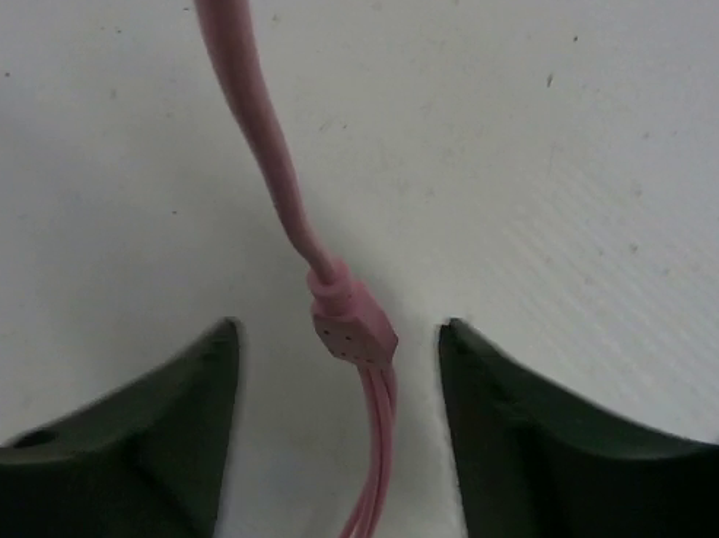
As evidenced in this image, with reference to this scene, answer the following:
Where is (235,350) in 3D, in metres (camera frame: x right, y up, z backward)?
(-0.030, -0.020, -0.138)

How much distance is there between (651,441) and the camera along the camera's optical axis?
0.073m

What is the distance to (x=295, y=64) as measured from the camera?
0.199 metres

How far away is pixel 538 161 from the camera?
0.198 meters

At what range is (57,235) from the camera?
0.619ft

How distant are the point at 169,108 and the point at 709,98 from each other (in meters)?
0.191

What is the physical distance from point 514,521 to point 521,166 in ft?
0.443

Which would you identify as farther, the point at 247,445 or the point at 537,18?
the point at 537,18

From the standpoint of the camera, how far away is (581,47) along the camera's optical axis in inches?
8.01

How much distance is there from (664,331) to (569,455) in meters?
0.147

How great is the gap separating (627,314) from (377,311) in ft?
0.275

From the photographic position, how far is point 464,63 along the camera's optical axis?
0.201 m

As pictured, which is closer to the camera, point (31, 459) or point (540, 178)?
point (31, 459)

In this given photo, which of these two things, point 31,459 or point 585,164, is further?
point 585,164

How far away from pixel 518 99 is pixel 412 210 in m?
0.055

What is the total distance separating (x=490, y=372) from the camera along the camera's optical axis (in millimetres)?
105

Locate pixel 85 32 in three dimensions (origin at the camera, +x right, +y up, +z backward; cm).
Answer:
(-9.8, 8.4, -19.8)

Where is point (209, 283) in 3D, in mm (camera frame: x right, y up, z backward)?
(-50, -5, -189)

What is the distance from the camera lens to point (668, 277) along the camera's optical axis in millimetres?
194

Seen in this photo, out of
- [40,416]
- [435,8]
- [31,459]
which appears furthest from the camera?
[435,8]

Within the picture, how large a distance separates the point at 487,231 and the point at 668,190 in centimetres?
6.5

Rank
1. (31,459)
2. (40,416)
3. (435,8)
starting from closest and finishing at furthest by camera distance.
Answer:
(31,459), (40,416), (435,8)

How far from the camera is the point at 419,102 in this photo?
0.199 m
